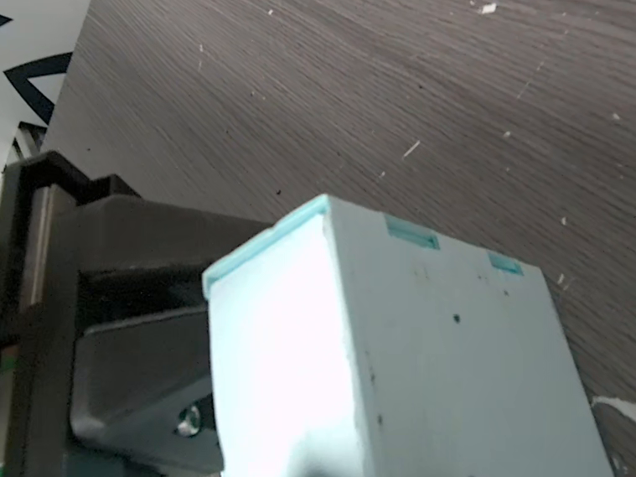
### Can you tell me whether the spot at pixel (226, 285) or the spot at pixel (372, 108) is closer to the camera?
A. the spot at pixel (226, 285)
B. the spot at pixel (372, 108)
A

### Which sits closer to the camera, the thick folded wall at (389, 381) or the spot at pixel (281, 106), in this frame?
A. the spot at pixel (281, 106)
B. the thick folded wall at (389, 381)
B

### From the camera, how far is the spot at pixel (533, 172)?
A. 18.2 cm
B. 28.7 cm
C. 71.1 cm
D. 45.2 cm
A

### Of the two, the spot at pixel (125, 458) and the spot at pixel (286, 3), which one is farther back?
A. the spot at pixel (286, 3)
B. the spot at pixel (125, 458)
A

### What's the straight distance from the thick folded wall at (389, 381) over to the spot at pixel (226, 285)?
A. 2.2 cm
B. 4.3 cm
B

